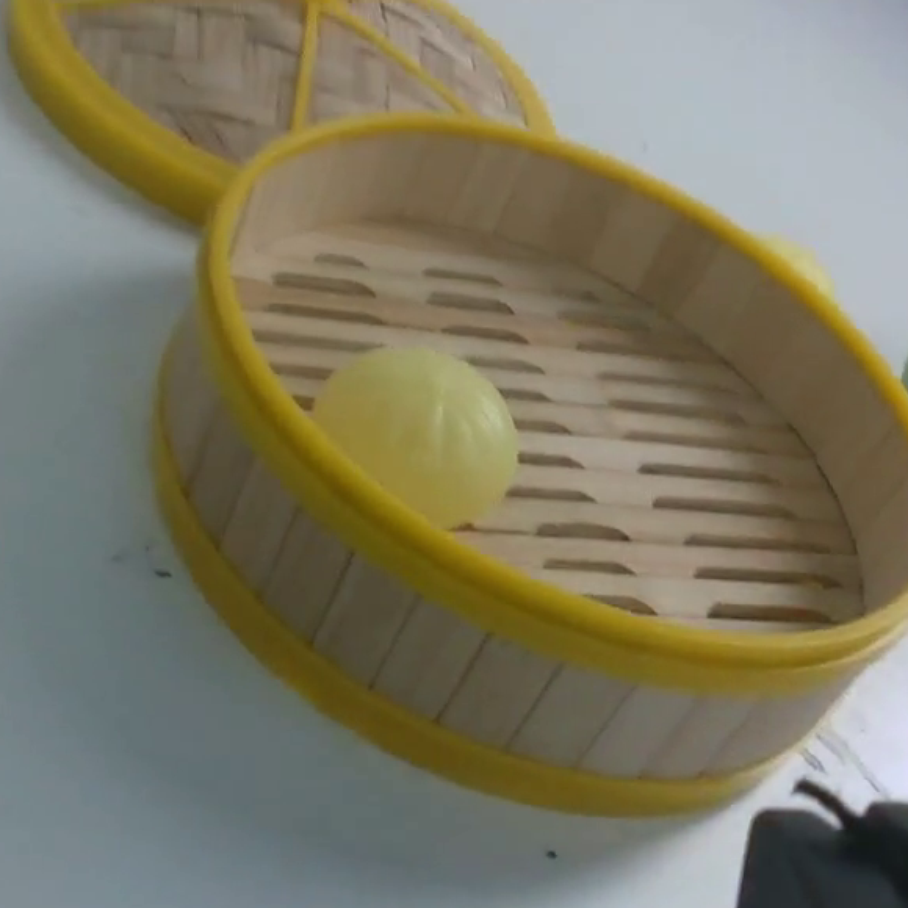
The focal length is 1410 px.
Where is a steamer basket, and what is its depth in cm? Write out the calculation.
Position in the image: (597, 648)
Edge pixels: (195, 302), (885, 647)
Apparent span = √((885 − 195)² + (647 − 302)²) = 771 px
Physical span ≈ 19.5 cm
Distance = focal length × physical span / apparent span = 1410 × 19.5 / 771 = 35.7 cm
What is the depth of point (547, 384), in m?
0.445
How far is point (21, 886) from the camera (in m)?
0.302
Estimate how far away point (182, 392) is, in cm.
38.1
